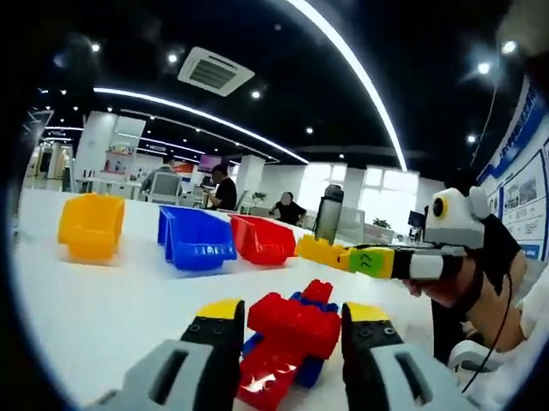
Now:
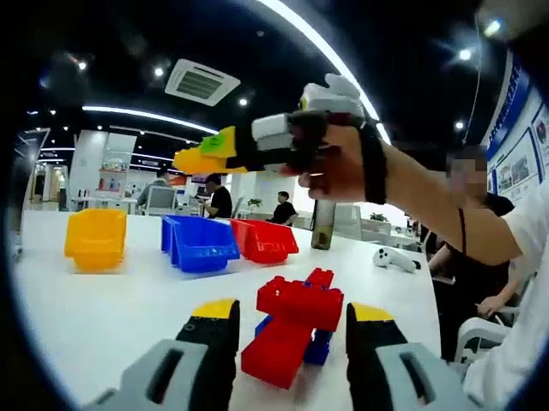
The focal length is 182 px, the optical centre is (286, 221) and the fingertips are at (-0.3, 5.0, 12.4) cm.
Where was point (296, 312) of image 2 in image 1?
[290, 334]
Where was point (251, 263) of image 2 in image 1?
[249, 264]
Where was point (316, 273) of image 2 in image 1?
[315, 285]
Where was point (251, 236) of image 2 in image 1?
[250, 236]
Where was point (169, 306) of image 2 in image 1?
[159, 307]
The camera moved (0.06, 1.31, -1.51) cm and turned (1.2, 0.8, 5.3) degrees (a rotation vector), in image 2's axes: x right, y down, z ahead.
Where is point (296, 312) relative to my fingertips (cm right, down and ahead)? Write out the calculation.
Match in image 1: (290, 334)
Lens distortion: too large to triangulate
Depth by eye ≈ 11.4 cm
Right of the camera ≈ 0.7 cm
Down from the camera ≈ 6.3 cm
Offset = (right, down, depth) − fingertips = (0.7, 6.3, 11.4) − (-0.3, 5.0, 12.4) = (1.0, 1.3, -1.0) cm
Between the fingers? maybe
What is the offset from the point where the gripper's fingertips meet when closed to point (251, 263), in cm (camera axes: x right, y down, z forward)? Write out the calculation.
Match in image 1: (249, 264)
Lens distortion: small
Corrected for the turn = (249, 264) rotated by (-1.2, -0.8, -5.3) degrees = (250, 272)
Parallax in y = 272 − 263 = 9 px, too small to triangulate
Depth by eye ≈ 37.3 cm
Right of the camera ≈ -7.4 cm
Down from the camera ≈ 8.9 cm
Offset = (right, down, depth) − fingertips = (-7.4, 8.9, 37.3) − (-0.3, 5.0, 12.4) = (-7.1, 3.9, 24.9) cm
Between the fingers? no
